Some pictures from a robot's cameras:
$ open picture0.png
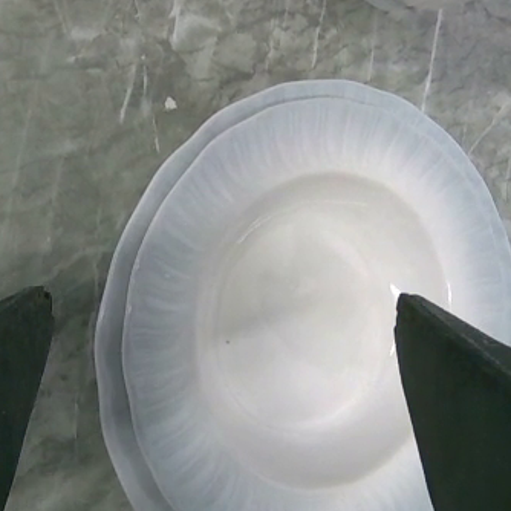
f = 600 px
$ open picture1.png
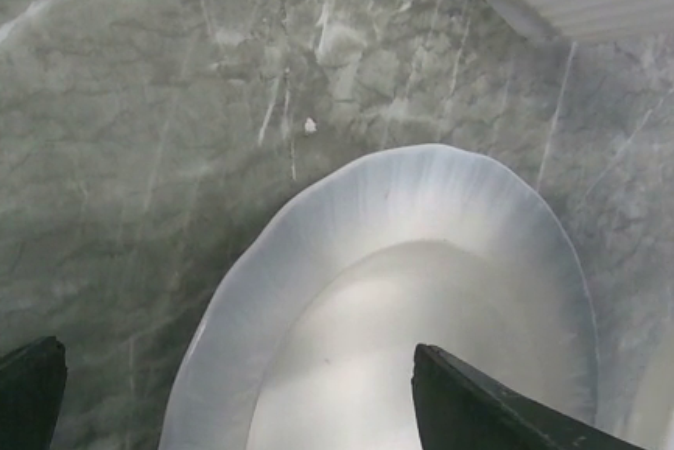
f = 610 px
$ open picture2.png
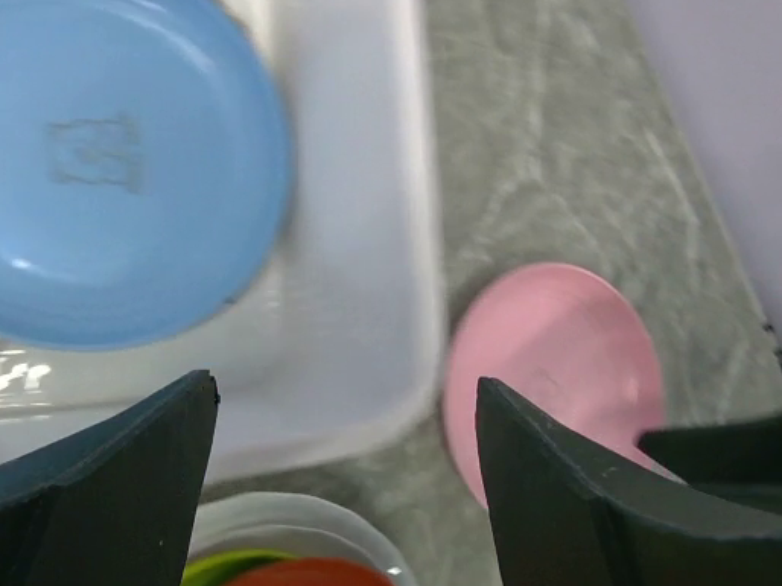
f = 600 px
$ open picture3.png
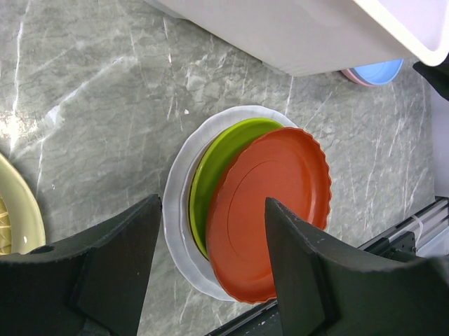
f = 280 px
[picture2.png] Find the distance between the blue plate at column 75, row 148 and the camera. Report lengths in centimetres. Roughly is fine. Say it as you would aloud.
thirty centimetres
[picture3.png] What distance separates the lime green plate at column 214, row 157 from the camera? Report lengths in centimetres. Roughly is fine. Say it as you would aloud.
twenty-three centimetres
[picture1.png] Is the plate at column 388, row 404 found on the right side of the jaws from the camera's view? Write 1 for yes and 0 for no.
1
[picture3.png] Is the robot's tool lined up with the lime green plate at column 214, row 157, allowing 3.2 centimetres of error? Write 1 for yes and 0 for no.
0
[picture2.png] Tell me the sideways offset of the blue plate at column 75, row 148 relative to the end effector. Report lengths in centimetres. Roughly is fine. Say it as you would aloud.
fifteen centimetres to the left
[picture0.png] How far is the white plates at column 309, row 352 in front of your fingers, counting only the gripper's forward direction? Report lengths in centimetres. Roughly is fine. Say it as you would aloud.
four centimetres
